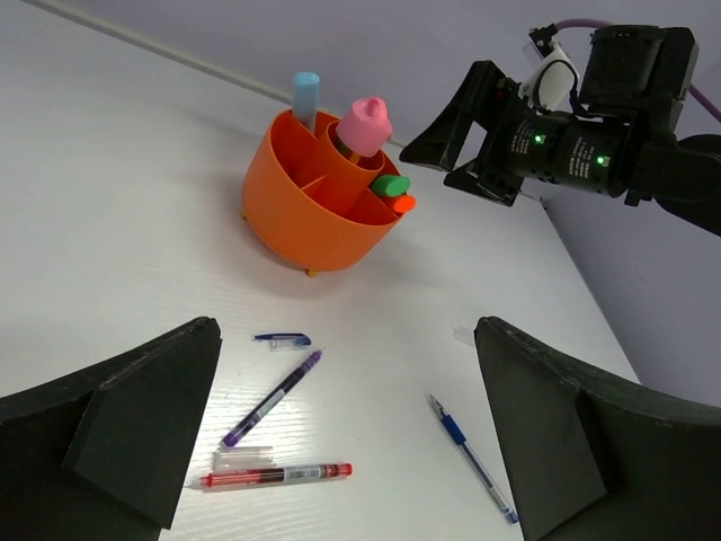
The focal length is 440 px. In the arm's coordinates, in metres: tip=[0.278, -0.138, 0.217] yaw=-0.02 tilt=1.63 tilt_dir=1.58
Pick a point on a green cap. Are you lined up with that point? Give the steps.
Green cap: at (389, 185)
Spot straight below the gripper: (184, 491)
Offset right in the image ~ 0.090 m
Offset up in the image ~ 0.251 m
Image right, in the arm's axes = (cos(yaw), sin(yaw)) = (cos(-0.02), sin(-0.02)) = (1.000, -0.020)
Image up, in the arm's axes = (-sin(yaw), cos(yaw)) = (0.020, 1.000)
Move = offset right * image right + offset up * image up = 0.090 * (1.000, -0.020) + 0.251 * (0.020, 1.000) = (0.095, 0.249) m
New position = tip + move = (0.278, -0.138) + (0.095, 0.249) = (0.373, 0.111) m
Length of the move = sqrt(0.095**2 + 0.249**2) = 0.267 m
Lined up (within 0.02 m)? 0.267 >= 0.02, so no
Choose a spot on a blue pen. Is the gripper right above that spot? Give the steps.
Blue pen: at (306, 83)
Spot straight below the gripper: (184, 491)
Offset right in the image ~ -0.013 m (as if seen from straight overhead; perspective puts the point's pixel right of the landing spot)
Offset up in the image ~ 0.283 m
Image right, in the arm's axes = (cos(yaw), sin(yaw)) = (cos(-0.02), sin(-0.02)) = (1.000, -0.020)
Image up, in the arm's axes = (-sin(yaw), cos(yaw)) = (0.020, 1.000)
Move = offset right * image right + offset up * image up = -0.013 * (1.000, -0.020) + 0.283 * (0.020, 1.000) = (-0.007, 0.283) m
New position = tip + move = (0.278, -0.138) + (-0.007, 0.283) = (0.271, 0.145) m
Length of the move = sqrt((-0.007)**2 + 0.283**2) = 0.283 m
Lined up (within 0.02 m)? 0.283 >= 0.02, so no
